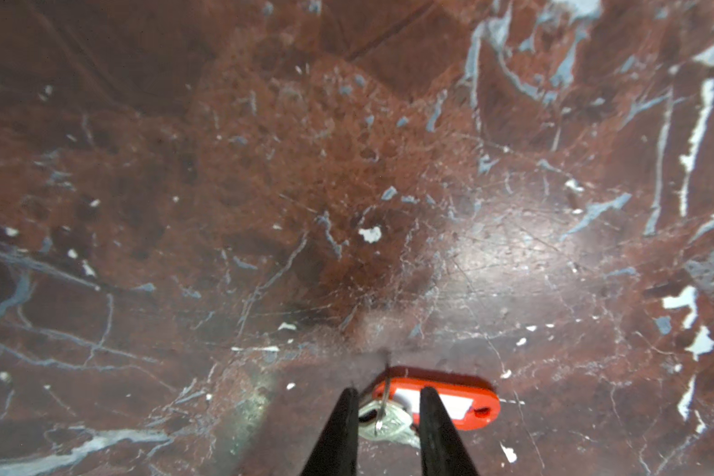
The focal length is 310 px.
fingertip-to-red-orange key distance - 1.6 inches
